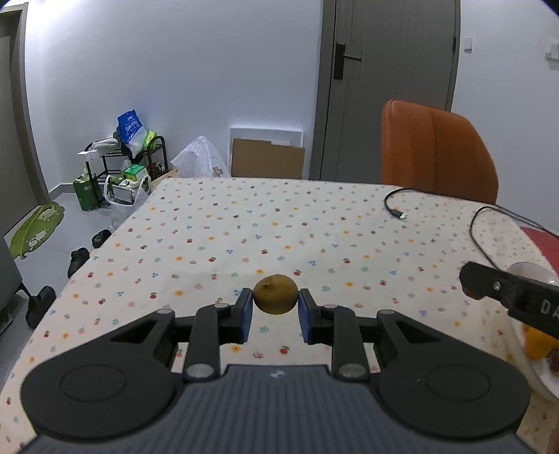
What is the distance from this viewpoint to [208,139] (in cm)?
158.9

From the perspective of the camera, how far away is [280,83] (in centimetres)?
136.1

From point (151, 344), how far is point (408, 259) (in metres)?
0.28

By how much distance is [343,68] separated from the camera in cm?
126.3

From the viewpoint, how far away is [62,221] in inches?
62.78

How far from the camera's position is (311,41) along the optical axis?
119.1 centimetres

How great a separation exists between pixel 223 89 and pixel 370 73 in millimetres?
899

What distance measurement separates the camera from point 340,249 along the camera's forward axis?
29.0 cm

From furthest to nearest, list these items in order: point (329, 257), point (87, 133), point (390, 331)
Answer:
1. point (87, 133)
2. point (329, 257)
3. point (390, 331)

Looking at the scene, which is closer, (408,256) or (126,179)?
(408,256)

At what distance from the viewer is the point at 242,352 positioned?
185mm

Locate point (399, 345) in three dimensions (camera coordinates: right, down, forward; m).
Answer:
(0.038, 0.034, 0.068)

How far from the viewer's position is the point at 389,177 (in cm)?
45.6

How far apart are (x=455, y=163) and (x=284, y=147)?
110.4cm

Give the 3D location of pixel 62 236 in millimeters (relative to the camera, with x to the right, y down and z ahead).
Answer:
(-1594, 27, 1441)

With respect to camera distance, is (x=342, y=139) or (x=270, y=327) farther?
(x=342, y=139)

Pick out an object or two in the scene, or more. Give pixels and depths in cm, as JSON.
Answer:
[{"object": "orange chair", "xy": [436, 153], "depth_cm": 56.3}, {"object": "table", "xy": [314, 223], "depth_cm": 33.1}]

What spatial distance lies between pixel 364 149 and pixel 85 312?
65.01 inches
